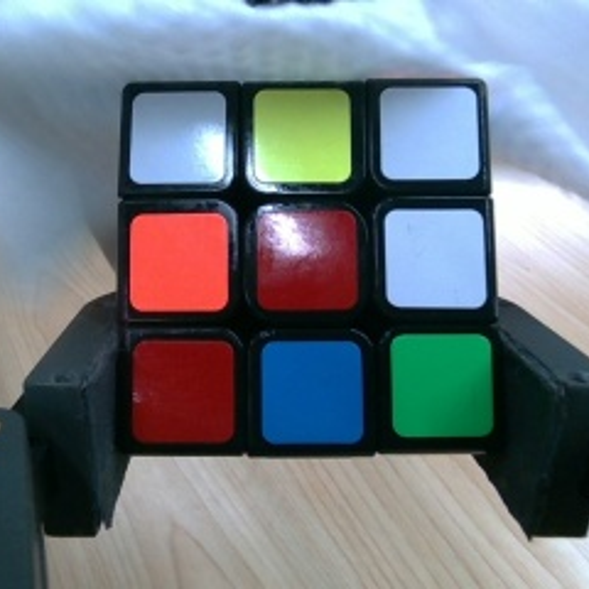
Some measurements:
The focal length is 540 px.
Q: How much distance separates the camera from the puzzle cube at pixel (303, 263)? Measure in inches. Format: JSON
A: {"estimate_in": 3.2}
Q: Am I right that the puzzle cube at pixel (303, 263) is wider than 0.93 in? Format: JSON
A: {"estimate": true}
